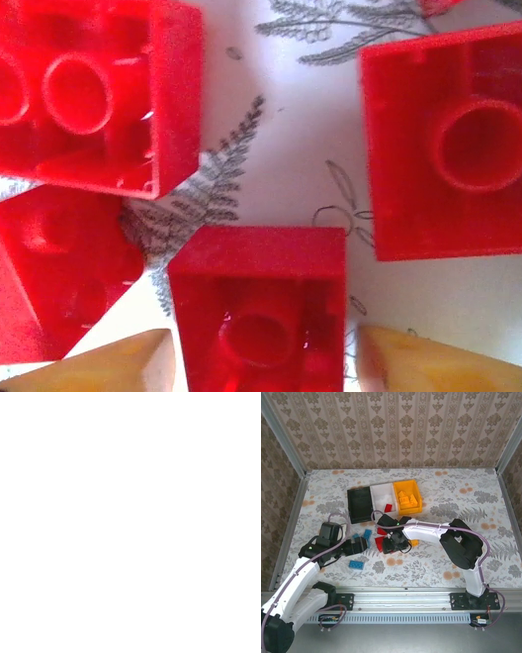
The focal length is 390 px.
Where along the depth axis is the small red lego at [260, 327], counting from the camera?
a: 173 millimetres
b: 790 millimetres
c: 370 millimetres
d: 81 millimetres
d: 81 millimetres
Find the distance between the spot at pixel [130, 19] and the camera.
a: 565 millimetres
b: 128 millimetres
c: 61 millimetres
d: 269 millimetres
c: 61 millimetres
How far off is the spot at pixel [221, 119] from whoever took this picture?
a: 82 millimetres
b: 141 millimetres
a: 82 millimetres
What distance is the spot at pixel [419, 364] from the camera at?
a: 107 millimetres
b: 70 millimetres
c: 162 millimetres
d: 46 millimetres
b: 70 millimetres
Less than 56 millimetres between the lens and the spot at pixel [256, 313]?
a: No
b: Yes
a: No
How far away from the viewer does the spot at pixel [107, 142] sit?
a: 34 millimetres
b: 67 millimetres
b: 67 millimetres
